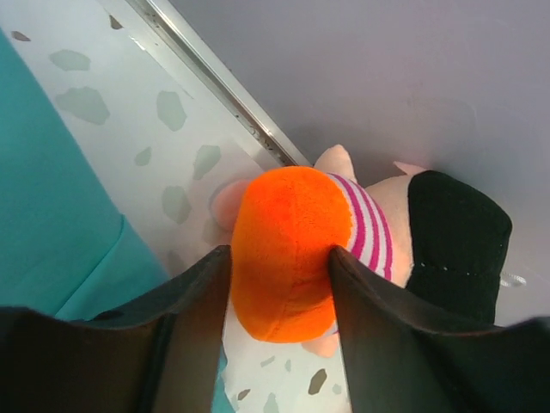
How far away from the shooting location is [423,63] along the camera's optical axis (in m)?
0.158

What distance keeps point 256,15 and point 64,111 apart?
0.108 meters

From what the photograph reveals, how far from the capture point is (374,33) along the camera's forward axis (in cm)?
15.8

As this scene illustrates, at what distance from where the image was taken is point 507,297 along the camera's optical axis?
0.300 m

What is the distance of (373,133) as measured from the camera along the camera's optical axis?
21.2cm

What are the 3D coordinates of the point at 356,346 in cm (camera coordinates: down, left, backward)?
(3.8, -2.1, -9.4)

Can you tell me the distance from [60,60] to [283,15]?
106 mm

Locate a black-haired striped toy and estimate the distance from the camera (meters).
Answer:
(292,232), 0.136 meters

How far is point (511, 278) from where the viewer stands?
0.268 meters

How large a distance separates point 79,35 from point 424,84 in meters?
0.159

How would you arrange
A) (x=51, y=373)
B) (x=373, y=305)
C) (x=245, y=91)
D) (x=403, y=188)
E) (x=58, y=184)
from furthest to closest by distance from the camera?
(x=245, y=91) > (x=403, y=188) > (x=58, y=184) > (x=373, y=305) > (x=51, y=373)

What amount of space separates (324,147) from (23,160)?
18.5 centimetres

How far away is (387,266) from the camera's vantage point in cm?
16.0

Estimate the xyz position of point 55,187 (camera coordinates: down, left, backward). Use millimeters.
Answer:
(-8, 71, -104)

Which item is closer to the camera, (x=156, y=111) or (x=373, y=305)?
(x=373, y=305)

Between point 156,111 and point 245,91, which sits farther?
point 245,91

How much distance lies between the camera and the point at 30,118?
0.329ft

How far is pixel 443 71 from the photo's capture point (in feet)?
0.514
